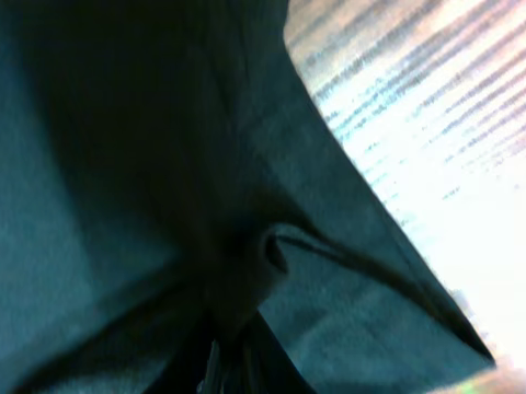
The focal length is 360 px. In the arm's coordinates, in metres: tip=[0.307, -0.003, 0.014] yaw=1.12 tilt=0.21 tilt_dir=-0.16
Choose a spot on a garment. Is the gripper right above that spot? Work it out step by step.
Garment: pixel (113, 152)
Where the gripper would land: (226, 280)
Error right in the image ≈ -0.027 m
Error up in the image ≈ 0.042 m
Image right, in the arm's axes = (cos(yaw), sin(yaw)) = (cos(1.12), sin(1.12)) = (0.436, 0.900)
Image up, in the arm's axes = (-sin(yaw), cos(yaw)) = (-0.900, 0.436)
Move = error right × image right + error up × image up = -0.027 × (0.436, 0.900) + 0.042 × (-0.900, 0.436) = (-0.050, -0.006) m
New position = tip + move = (0.307, -0.003) + (-0.050, -0.006) = (0.257, -0.009) m
Length of the move = √((-0.050)² + (-0.006)²) = 0.050 m
Lined up (within 0.02 m)? 0.050 ≥ 0.02, so no
